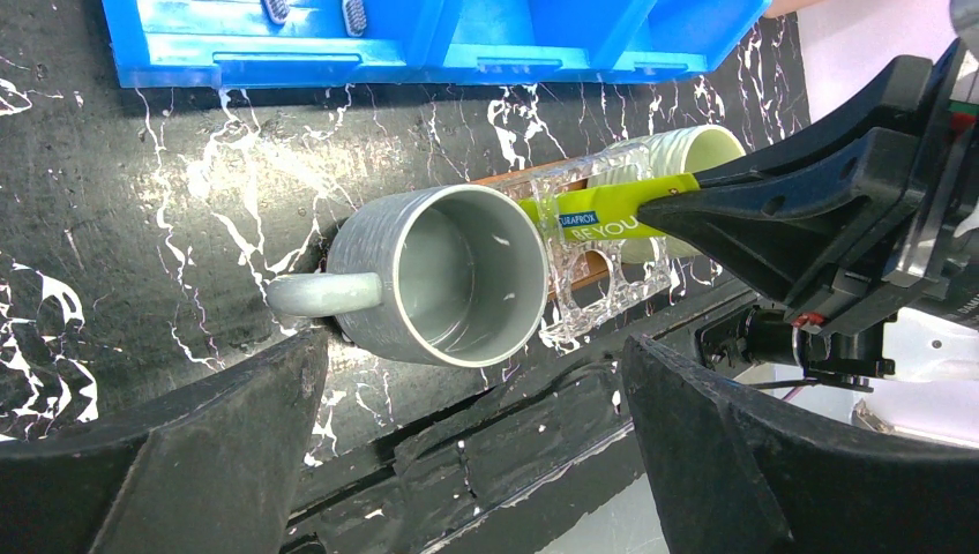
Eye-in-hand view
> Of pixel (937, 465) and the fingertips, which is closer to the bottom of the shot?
pixel (937, 465)
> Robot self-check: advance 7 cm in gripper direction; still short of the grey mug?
yes
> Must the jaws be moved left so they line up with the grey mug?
yes
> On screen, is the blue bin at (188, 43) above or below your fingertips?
above
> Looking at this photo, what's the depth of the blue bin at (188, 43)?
22.7 cm
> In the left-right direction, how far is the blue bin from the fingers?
left: 13.2 cm
